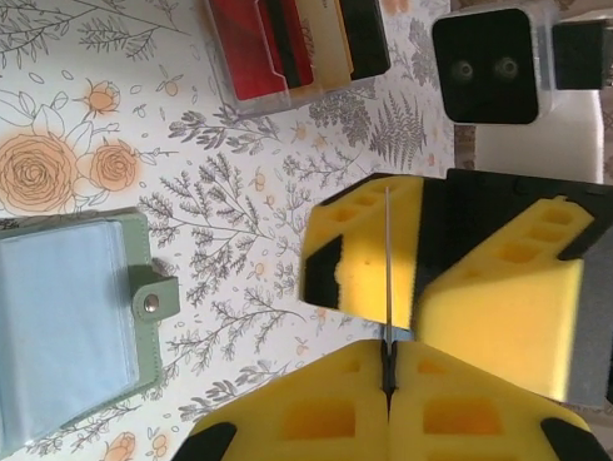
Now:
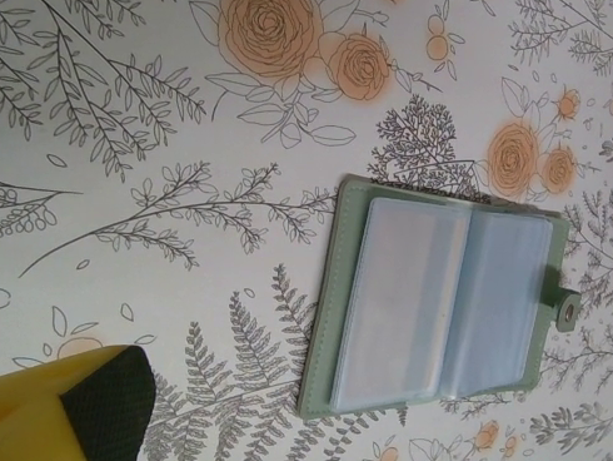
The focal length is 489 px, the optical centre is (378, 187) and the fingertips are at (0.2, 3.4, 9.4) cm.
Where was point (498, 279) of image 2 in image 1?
[49, 303]
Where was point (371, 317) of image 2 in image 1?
out of view
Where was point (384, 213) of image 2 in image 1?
out of view
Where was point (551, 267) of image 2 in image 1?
[135, 264]
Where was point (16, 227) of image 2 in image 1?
out of view
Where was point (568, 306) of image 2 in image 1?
[145, 297]
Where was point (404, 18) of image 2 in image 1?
out of view
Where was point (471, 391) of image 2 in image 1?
[56, 424]
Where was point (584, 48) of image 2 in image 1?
[104, 36]
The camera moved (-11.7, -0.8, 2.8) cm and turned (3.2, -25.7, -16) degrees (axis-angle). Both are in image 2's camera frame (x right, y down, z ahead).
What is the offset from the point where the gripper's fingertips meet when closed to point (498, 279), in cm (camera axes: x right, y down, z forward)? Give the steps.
In image 1: (49, 303)
Lens distortion: small
Corrected for the turn = (49, 303) rotated by (-3.2, 25.7, 16) degrees = (285, 257)
Parallax in x = 285 − 498 = -213 px
Pixels from centre = 285 − 378 = -93 px
Depth = (focal length × move right − pixels from centre × move ahead) ÷ parallax = (489 × (-11.7) − (-93) × 2.8) ÷ (-213) = (-5721.3 − (-260.4)) ÷ (-213) = -5460.9 ÷ (-213) = 25.6 cm
Right of the camera = (x − centre x) × depth ÷ focal length = (498 − 378) × 25.6 ÷ 489 = 6.3 cm
Down from the camera = (y − centre y) × depth ÷ focal length = (279 − 187) × 25.6 ÷ 489 = 4.8 cm
From the fingertips = (right, down, depth) − fingertips = (6.3, 4.8, 25.6) − (0.2, 3.4, 9.4) = (6.1, 1.4, 16.2) cm
Would closing now pinch that exact spot? no
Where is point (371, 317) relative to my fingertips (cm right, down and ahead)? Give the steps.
In image 1: out of view, so can't triangulate
Depth ≈ 21.8 cm
Right of the camera = (x − centre x) × depth ÷ focal length = (371 − 378) × 21.8 ÷ 489 = -0.3 cm
Down from the camera = (y − centre y) × depth ÷ focal length = (317 − 187) × 21.8 ÷ 489 = 5.8 cm
From the fingertips = (right, down, depth) − fingertips = (-0.3, 5.8, 21.8) − (0.2, 3.4, 9.4) = (-0.5, 2.4, 12.4) cm
Would closing now pinch that exact spot? no
